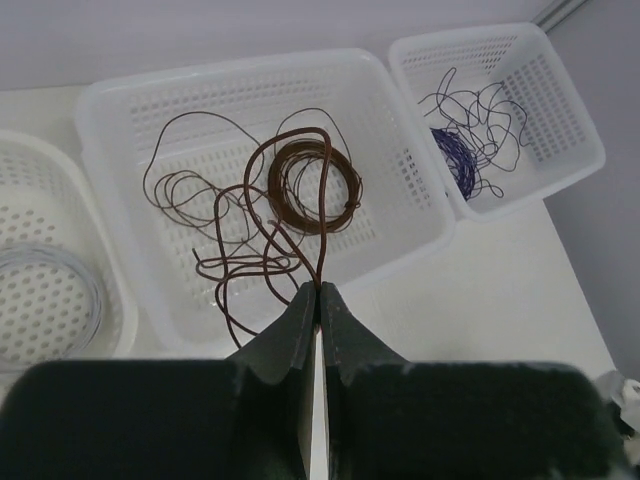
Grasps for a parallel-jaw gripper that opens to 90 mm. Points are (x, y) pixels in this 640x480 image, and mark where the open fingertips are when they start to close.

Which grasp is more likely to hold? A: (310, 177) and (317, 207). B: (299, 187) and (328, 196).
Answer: B

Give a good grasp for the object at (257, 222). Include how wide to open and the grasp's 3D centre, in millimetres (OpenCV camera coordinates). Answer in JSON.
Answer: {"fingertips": [[302, 185], [326, 194]], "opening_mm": 27, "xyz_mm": [4, -61, 402]}

